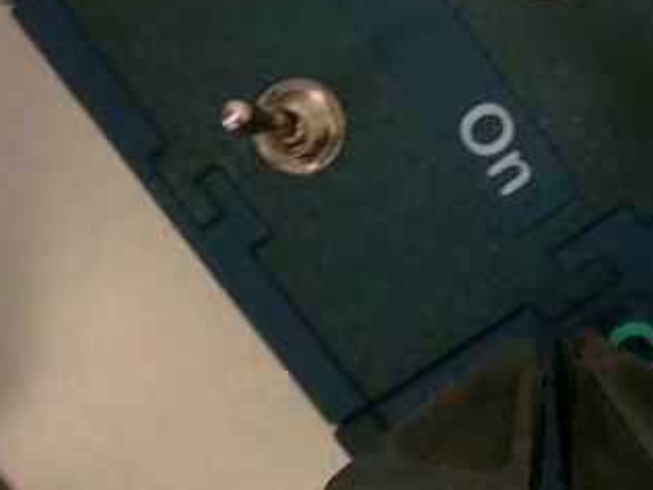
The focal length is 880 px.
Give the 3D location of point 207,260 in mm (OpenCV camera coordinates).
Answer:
(-21, 3, 174)

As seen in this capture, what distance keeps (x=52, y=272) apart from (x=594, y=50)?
202 mm

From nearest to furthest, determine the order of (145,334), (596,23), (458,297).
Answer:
(596,23), (458,297), (145,334)

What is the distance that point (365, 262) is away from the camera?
6.44 inches

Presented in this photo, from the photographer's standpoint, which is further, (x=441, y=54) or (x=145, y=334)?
(x=145, y=334)

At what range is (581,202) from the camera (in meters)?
0.148

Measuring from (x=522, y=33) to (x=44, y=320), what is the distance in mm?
203

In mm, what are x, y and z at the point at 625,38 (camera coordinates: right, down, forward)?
(50, -35, 138)

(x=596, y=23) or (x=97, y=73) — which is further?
(x=97, y=73)

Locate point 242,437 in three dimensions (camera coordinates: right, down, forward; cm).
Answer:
(-2.4, 6.0, 28.8)

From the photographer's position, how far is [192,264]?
10.87 inches

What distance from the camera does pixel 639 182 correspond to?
0.471 feet

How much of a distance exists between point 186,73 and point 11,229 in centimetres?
14.8

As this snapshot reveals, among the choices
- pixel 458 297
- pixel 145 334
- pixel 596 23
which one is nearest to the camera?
pixel 596 23

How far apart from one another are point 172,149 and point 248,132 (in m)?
0.019

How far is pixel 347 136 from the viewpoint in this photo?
15.8 centimetres

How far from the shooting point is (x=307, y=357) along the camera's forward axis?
0.173 meters

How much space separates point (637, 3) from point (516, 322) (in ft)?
0.198

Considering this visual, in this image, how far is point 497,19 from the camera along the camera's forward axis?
144 mm

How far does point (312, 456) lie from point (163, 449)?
4.9cm

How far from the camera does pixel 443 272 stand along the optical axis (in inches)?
6.27

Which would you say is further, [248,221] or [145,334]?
[145,334]

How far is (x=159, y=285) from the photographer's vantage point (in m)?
0.281
